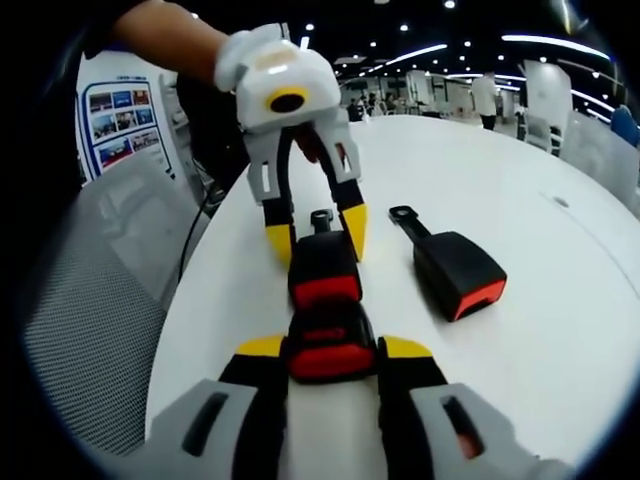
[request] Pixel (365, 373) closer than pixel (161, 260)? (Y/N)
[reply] Y
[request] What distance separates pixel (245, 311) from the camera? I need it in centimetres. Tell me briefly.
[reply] Its depth is about 16.1 cm.
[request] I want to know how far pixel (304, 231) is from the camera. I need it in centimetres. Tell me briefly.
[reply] Depth: 24.0 cm.
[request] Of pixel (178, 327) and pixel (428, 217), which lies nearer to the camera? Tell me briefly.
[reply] Should be pixel (178, 327).
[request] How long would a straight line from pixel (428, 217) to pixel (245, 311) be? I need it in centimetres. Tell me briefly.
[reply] Just about 21.2 cm.
